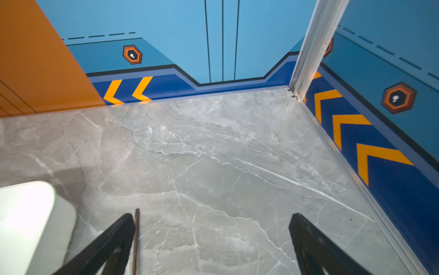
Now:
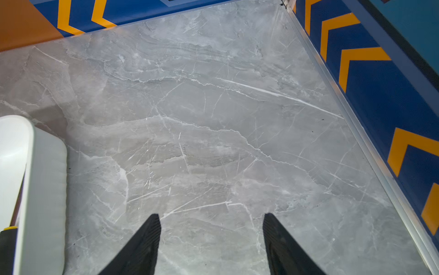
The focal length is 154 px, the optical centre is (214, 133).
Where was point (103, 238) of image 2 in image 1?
out of view
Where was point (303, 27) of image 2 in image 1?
[314, 116]
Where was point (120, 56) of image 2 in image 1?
[149, 128]
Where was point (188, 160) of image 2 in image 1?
[201, 251]
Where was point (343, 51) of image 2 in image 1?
[358, 144]
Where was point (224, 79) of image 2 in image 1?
[243, 160]
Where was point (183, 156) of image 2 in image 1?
[195, 245]
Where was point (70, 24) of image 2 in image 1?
[114, 96]
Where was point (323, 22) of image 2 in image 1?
[333, 116]
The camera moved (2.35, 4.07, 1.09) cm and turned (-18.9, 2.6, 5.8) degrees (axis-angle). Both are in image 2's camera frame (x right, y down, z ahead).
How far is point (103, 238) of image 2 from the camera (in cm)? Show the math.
Match in image 1: out of view, so can't triangulate
Depth by eye ≈ 21.5 cm
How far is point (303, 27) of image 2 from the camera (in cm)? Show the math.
Match in image 1: (314, 116)
Lens distortion: small, but non-square pixels can throw off triangulation
Depth by eye ≈ 39.9 cm
